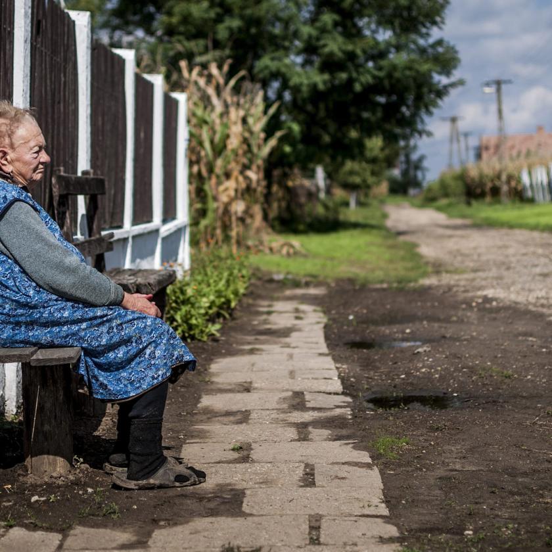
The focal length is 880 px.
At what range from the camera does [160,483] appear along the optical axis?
398cm

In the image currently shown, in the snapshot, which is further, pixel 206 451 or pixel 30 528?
pixel 206 451

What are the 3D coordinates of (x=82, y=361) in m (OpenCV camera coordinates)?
(-0.84, 0.37, 3.82)

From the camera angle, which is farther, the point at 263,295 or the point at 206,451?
the point at 263,295

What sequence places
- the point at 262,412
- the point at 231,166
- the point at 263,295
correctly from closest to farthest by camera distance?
the point at 262,412 < the point at 263,295 < the point at 231,166

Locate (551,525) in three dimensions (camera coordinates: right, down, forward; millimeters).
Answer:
(1093, 991, 3477)

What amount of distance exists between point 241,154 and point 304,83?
6.46 metres

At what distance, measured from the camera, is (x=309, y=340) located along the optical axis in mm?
8258

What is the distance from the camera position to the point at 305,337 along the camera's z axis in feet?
27.6

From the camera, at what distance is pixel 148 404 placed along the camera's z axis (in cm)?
393

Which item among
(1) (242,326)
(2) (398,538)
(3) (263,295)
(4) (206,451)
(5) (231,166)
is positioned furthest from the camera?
(5) (231,166)

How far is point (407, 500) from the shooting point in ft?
12.5

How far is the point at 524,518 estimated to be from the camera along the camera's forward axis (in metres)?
3.57

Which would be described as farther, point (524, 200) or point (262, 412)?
point (524, 200)

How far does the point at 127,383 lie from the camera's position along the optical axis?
12.6ft

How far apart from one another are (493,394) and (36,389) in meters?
3.17

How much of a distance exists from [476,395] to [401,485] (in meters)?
2.04

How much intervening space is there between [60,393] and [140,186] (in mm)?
5473

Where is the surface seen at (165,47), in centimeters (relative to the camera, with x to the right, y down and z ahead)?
(-303, -624, 2391)

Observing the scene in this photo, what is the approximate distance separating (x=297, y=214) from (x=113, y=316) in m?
19.8

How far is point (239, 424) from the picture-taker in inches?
206

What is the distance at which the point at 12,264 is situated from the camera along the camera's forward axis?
3666 millimetres

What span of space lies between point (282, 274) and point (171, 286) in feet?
17.8
